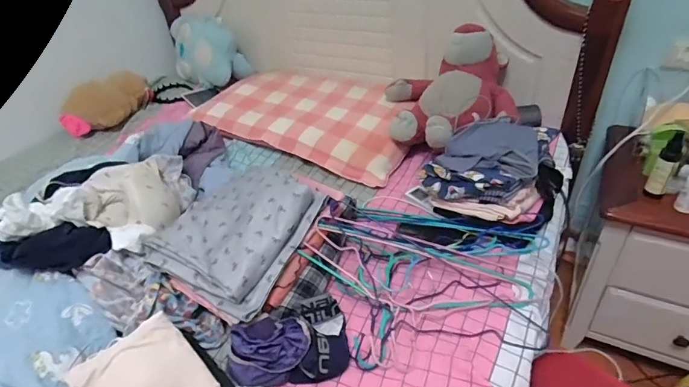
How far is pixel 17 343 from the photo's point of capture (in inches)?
24.87

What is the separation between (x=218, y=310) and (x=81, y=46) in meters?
1.439

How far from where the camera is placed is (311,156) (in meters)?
1.104

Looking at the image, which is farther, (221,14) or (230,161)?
(221,14)

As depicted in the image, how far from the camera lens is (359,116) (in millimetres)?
1170

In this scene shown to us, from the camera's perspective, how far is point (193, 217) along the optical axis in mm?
797

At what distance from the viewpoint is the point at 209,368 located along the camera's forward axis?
2.045 ft

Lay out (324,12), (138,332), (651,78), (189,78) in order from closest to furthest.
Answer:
(138,332) < (651,78) < (324,12) < (189,78)

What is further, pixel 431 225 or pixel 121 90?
pixel 121 90

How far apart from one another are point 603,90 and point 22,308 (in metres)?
1.338

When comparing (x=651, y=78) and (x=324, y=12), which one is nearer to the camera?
(x=651, y=78)

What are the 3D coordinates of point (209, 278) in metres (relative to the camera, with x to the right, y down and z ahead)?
(-0.226, 0.142, 0.700)

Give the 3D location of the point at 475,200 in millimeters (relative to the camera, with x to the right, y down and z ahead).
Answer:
(256, 14, 815)

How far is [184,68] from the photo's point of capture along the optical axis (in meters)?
1.600

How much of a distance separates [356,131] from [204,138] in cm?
41.7

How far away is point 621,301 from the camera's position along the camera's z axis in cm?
101.2

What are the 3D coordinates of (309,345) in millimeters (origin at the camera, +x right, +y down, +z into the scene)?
(-55, 238, 657)

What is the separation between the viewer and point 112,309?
68.6 centimetres

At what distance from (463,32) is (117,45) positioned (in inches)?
52.81

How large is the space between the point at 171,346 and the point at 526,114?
981 mm

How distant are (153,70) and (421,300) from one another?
152.8 cm

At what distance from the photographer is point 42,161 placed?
1.233 metres

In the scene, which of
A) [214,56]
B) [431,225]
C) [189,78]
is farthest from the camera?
[189,78]
